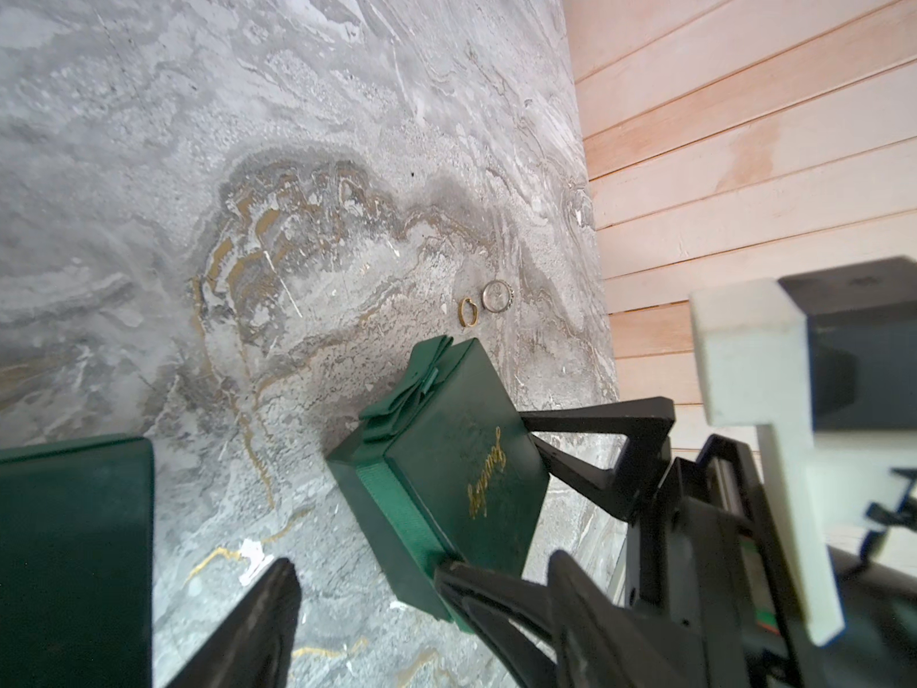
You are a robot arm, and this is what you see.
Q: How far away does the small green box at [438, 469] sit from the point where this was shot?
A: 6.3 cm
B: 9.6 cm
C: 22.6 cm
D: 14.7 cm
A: D
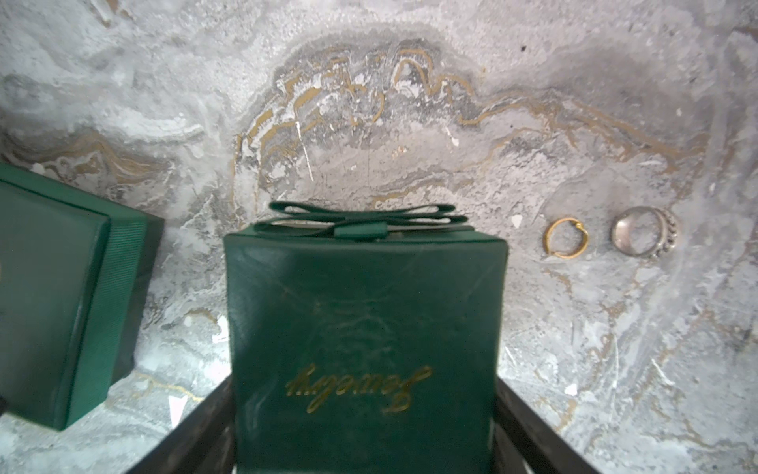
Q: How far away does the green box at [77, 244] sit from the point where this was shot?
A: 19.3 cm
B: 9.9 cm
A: B
